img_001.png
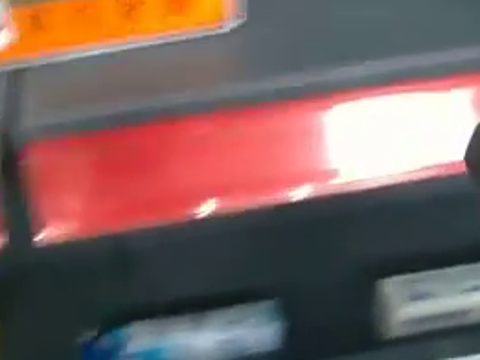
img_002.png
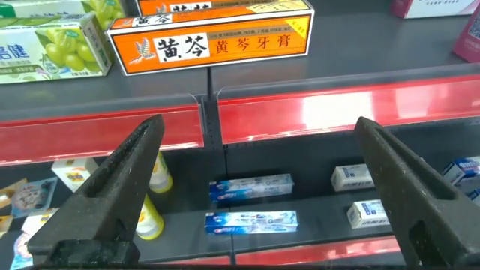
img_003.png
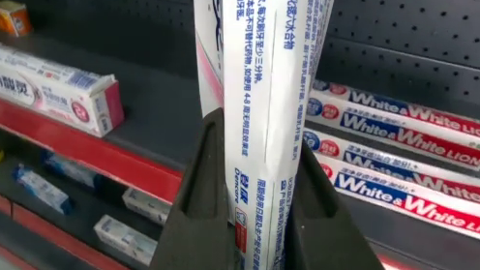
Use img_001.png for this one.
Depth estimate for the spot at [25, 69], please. 26.3 cm
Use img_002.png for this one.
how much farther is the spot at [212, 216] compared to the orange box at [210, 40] 32.5 cm
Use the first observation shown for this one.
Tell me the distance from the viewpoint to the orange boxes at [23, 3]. 24.7 cm
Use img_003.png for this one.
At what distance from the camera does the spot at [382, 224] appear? 30.3 cm
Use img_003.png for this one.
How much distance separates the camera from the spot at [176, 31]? 59.0 cm
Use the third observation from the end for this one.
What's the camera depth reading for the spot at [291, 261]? 72.1 cm
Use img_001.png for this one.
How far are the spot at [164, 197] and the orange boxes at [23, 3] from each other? 10.3 cm
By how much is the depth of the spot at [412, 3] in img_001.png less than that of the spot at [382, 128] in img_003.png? 7.8 cm
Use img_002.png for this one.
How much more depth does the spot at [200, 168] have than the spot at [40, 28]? 47.4 cm
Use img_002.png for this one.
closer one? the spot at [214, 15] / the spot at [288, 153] the spot at [214, 15]
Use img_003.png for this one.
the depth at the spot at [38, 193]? 80.0 cm
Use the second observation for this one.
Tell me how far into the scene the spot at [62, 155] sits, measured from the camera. 22.8 cm
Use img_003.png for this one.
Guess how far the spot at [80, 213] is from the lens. 78.3 cm
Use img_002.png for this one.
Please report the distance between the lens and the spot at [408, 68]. 23.1 cm
